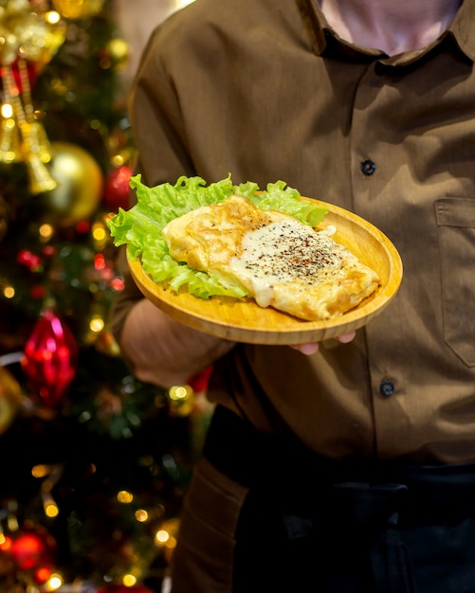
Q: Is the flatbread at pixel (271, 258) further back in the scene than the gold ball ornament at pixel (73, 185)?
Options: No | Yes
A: No
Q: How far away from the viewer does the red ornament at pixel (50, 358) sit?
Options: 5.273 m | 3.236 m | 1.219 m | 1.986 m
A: 1.219 m
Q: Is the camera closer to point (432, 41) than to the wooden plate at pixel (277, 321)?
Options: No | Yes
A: No
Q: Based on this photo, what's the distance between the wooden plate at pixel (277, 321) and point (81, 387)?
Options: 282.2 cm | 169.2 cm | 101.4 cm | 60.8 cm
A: 60.8 cm
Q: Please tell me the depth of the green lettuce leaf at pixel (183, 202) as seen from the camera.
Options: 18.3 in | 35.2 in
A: 35.2 in
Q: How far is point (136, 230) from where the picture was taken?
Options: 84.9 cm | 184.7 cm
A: 84.9 cm
